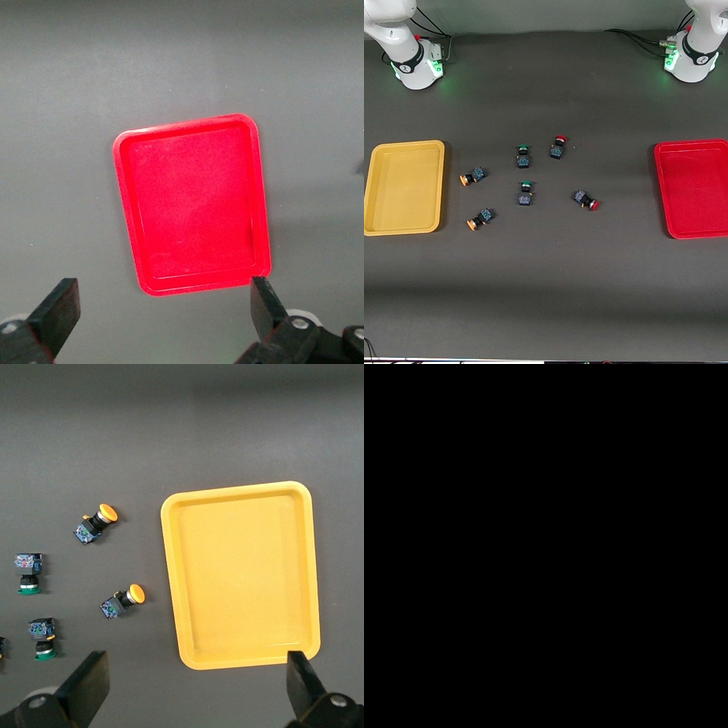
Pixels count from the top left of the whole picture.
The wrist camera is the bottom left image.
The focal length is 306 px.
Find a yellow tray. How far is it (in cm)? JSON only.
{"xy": [241, 572], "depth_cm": 57.9}
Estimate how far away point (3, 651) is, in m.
0.633
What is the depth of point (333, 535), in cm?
56.2
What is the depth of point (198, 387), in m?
0.537
